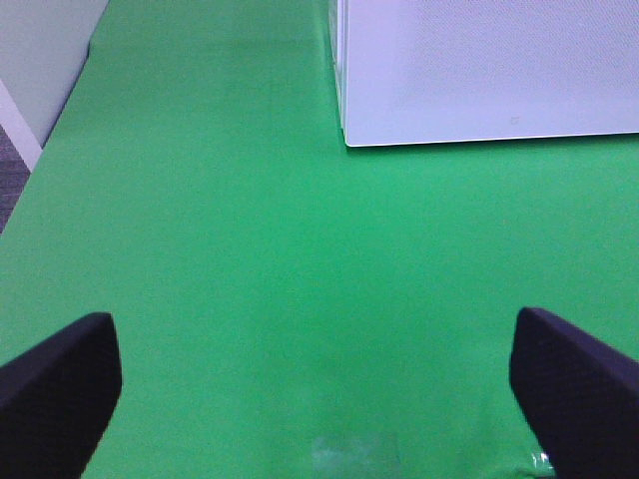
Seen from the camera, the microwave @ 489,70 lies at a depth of 49 centimetres.
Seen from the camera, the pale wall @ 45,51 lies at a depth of 64 centimetres.
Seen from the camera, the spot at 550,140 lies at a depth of 56 centimetres.
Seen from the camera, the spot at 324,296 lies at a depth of 43 centimetres.
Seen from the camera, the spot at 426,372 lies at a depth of 38 centimetres.
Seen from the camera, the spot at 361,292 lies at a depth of 43 centimetres.
